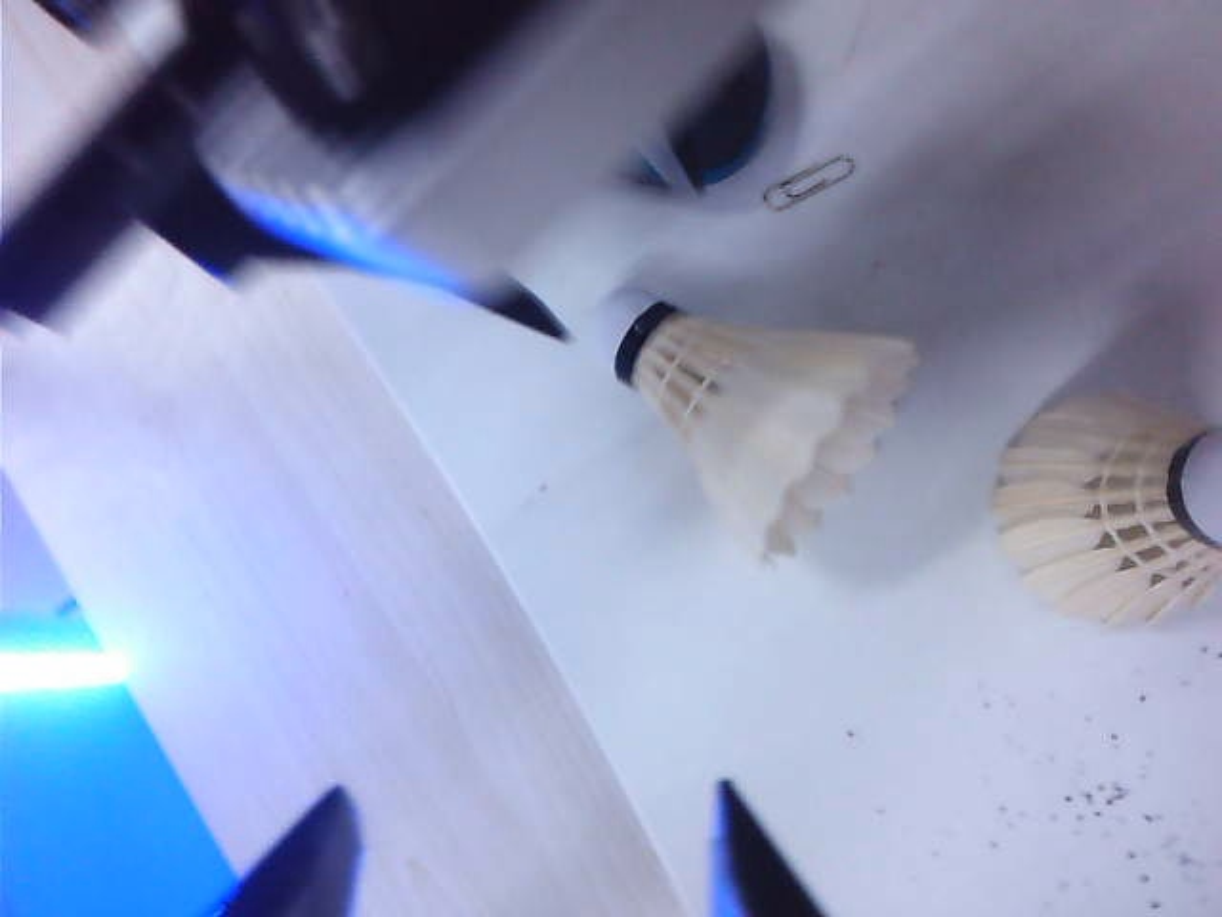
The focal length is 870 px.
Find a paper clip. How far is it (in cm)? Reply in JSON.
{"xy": [810, 182], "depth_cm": 26.6}
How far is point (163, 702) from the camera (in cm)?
32.4
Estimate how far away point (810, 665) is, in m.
0.248
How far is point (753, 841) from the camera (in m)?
0.086
